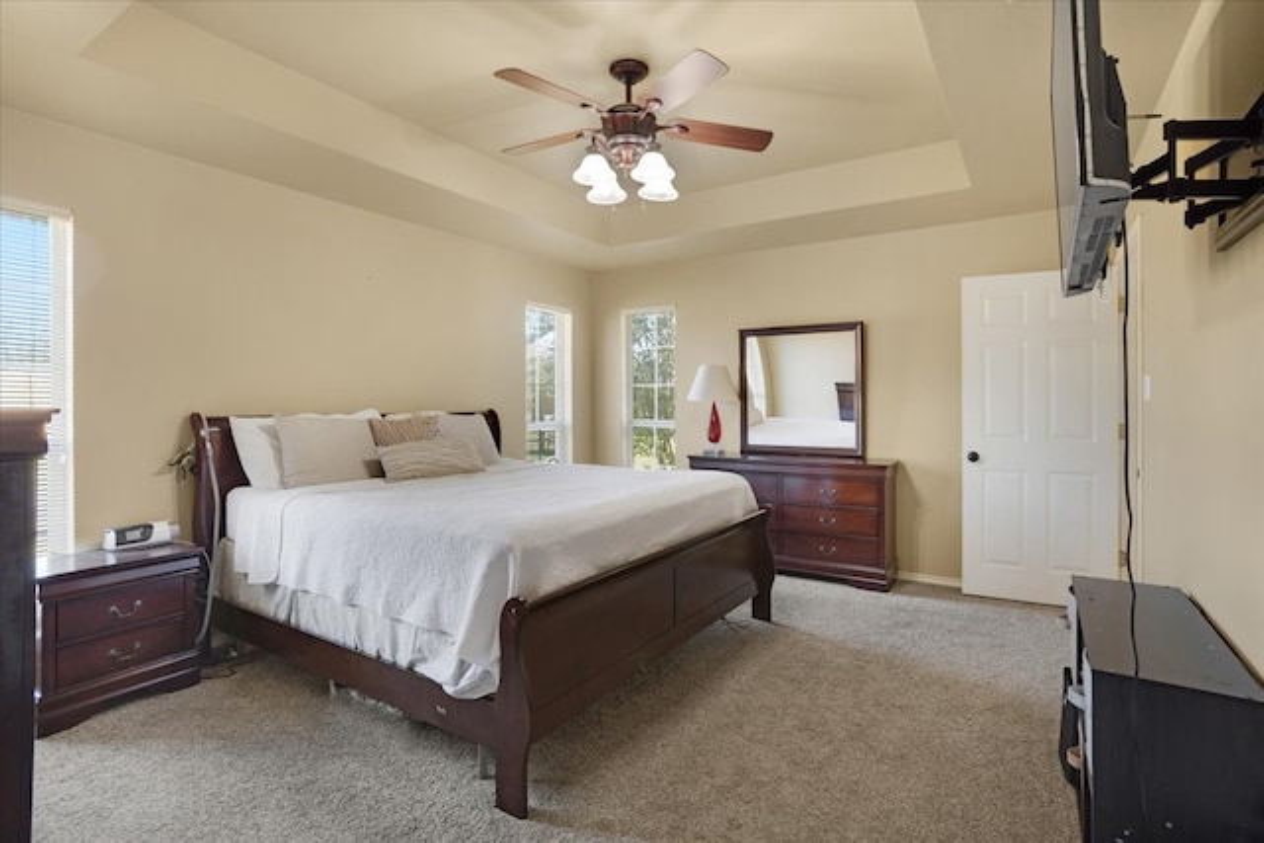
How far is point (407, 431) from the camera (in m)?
3.672
